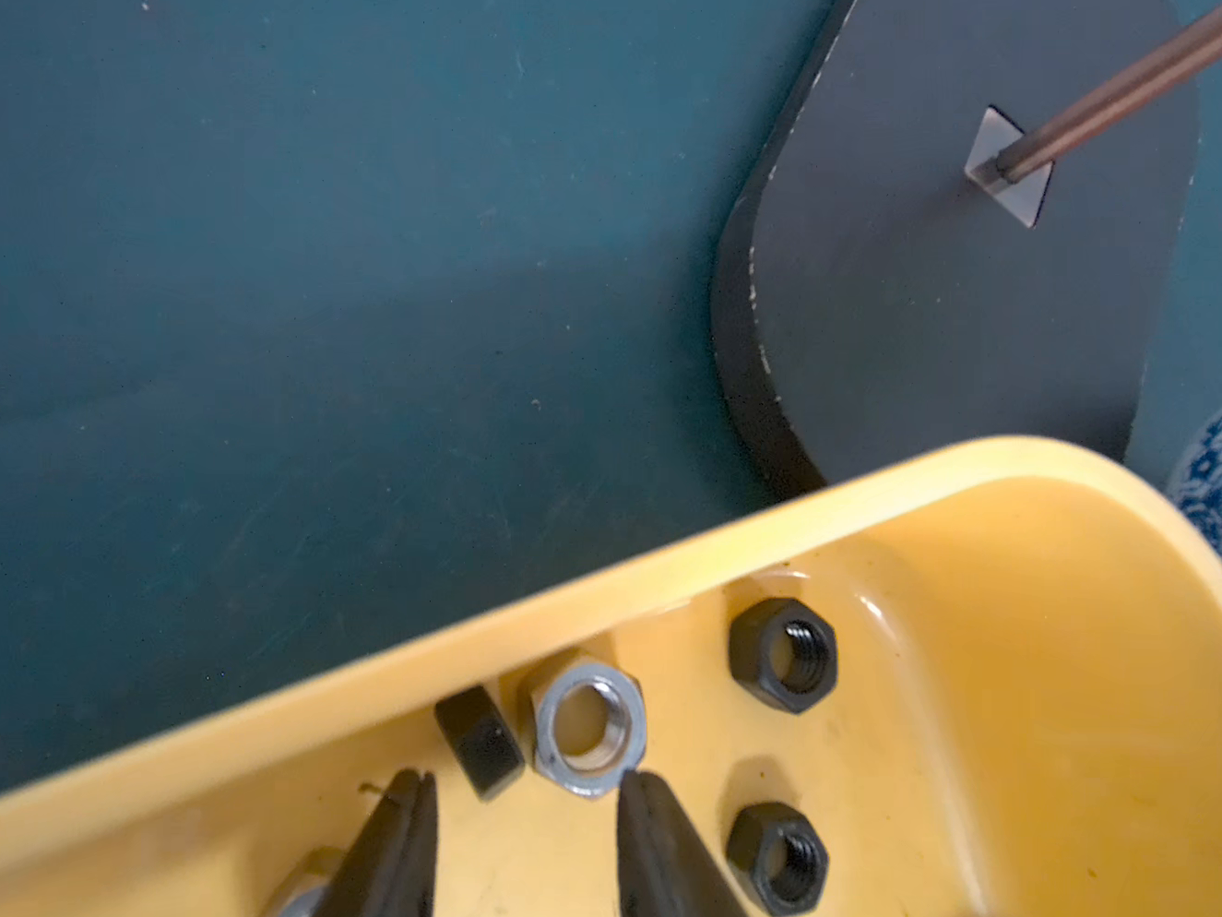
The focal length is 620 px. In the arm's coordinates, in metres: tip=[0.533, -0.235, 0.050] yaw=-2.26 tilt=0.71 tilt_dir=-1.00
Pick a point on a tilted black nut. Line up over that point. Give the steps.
Tilted black nut: pixel (478, 741)
Going straight down, the gripper lands at: (495, 764)
Error right in the picture ≈ -0.004 m
Error up in the picture ≈ 0.005 m
Picture right, in the arm's axes = (cos(yaw), sin(yaw)) = (cos(-2.26), sin(-2.26)) = (-0.636, -0.772)
Picture up, in the arm's axes = (-sin(yaw), cos(yaw)) = (0.772, -0.636)
Move = error right × picture right + error up × picture up = -0.004 × (-0.636, -0.772) + 0.005 × (0.772, -0.636) = (0.006, 0.000) m
Goal = tip + move = (0.533, -0.235) + (0.006, 0.000) = (0.539, -0.235) m
Length of the move = √(0.006² + 0.000²) = 0.006 m
Already lined up (within 0.02 m)? 0.006 < 0.02, so yes
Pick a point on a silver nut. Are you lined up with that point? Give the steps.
Silver nut: pixel (588, 722)
Going straight down, the gripper lands at: (495, 764)
Error right in the picture ≈ 0.020 m
Error up in the picture ≈ 0.005 m
Picture right, in the arm's axes = (cos(yaw), sin(yaw)) = (cos(-2.26), sin(-2.26)) = (-0.636, -0.772)
Picture up, in the arm's axes = (-sin(yaw), cos(yaw)) = (0.772, -0.636)
Move = error right × picture right + error up × picture up = 0.020 × (-0.636, -0.772) + 0.005 × (0.772, -0.636) = (-0.009, -0.019) m
Goal = tip + move = (0.533, -0.235) + (-0.009, -0.019) = (0.524, -0.254) m
Length of the move = √((-0.009)² + (-0.019)²) = 0.021 m
Lined up (within 0.02 m)? 0.021 ≥ 0.02, so no
